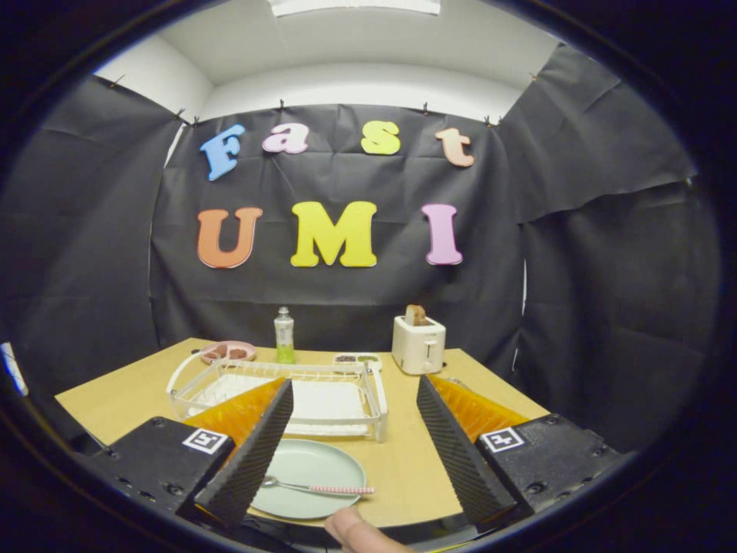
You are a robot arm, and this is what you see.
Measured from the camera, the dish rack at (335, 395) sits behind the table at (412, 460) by 219 mm.
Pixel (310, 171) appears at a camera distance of 968 mm.
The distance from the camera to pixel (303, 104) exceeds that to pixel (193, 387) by 640 mm.
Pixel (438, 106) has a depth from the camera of 1046 mm.
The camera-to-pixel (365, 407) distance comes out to 452 mm.
